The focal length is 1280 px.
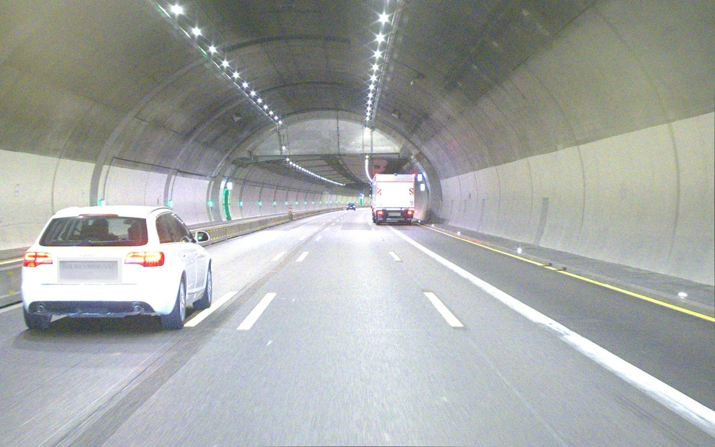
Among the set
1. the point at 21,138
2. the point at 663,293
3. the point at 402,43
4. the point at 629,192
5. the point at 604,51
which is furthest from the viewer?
the point at 402,43

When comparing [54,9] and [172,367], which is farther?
[54,9]

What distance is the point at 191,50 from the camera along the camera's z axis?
156ft

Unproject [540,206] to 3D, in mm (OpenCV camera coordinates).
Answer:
(6588, -430, 45420)

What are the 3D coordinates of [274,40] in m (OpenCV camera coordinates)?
(-3.33, -7.33, 52.61)

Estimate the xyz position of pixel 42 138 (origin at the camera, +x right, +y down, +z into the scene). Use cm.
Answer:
(-982, -252, 4009)

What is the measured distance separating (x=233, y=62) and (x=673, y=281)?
33.3 meters

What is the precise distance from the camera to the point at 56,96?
127 ft

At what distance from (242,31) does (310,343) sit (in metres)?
35.1

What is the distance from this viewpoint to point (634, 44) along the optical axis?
25.3 metres

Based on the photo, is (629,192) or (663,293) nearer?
(663,293)

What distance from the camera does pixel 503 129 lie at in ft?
166

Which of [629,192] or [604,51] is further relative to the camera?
[629,192]

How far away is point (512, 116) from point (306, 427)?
3836cm

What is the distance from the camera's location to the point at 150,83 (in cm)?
4841

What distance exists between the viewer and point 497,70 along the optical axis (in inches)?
1623

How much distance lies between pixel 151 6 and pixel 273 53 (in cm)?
1906

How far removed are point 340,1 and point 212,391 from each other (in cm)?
3309

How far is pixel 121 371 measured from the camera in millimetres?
11240

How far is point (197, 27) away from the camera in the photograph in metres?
43.5

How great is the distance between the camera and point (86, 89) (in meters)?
41.1

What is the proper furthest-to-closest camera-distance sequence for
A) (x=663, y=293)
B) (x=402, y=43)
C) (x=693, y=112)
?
1. (x=402, y=43)
2. (x=693, y=112)
3. (x=663, y=293)

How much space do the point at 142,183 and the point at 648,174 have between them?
35.8 meters
